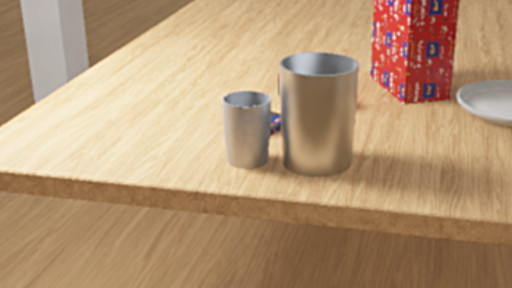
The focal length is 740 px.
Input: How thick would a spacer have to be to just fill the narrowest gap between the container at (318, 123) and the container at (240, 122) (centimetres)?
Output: 1.0
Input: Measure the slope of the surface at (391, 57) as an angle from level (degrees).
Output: 90
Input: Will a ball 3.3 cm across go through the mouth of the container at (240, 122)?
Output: Yes.
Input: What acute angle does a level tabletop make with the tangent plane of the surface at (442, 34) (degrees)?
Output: 90
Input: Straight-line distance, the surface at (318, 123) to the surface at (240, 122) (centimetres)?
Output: 9.2
